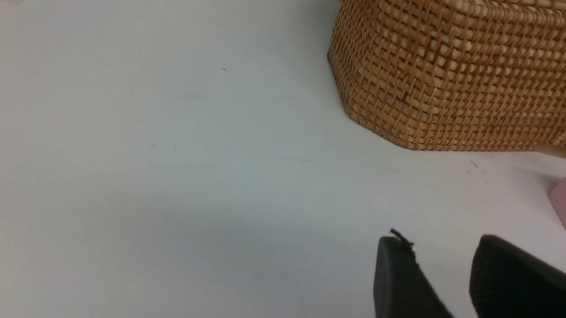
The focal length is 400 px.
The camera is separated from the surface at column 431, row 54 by 0.262 meters.
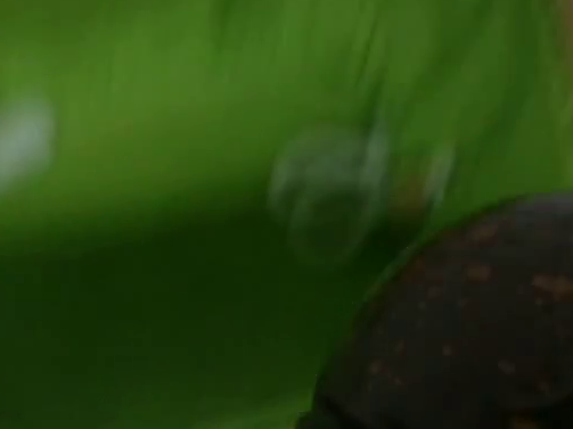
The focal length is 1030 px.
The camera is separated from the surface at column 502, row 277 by 0.107 meters.
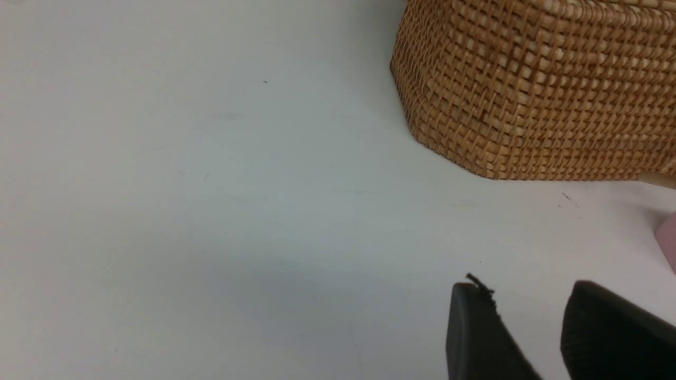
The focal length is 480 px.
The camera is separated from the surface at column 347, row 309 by 0.235 meters.
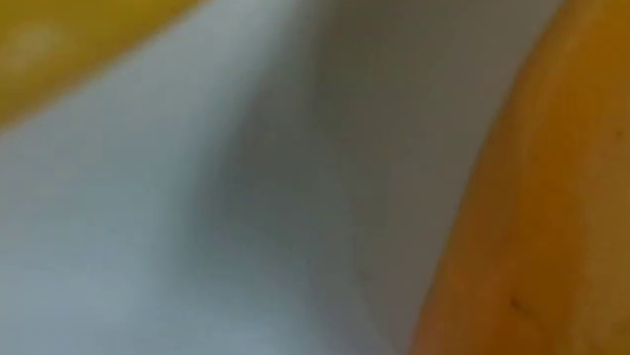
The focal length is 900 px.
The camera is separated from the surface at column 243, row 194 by 0.144 meters.
